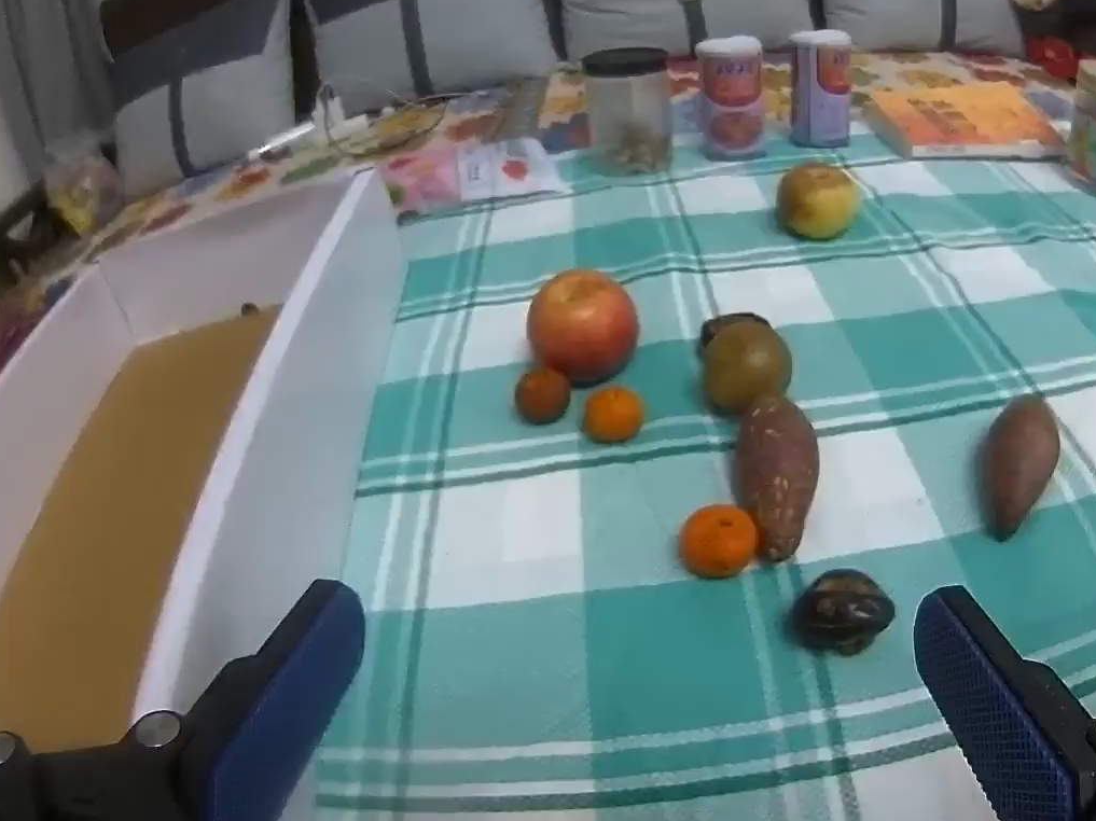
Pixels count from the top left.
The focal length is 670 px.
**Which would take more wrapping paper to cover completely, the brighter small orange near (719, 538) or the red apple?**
The red apple

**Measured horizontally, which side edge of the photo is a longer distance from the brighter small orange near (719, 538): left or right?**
Left

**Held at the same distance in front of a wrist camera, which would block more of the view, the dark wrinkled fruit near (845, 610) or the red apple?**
The red apple

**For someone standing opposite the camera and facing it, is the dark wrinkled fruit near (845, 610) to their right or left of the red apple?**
Left

